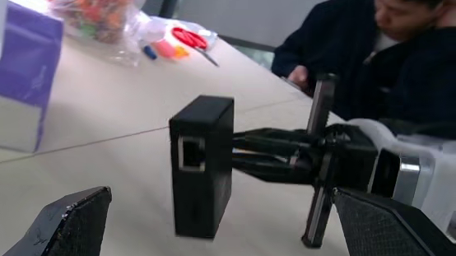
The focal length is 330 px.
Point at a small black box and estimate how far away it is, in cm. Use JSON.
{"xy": [202, 126], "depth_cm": 14.2}
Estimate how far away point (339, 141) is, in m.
0.19
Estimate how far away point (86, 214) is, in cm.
8.1
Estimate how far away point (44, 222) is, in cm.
7.2
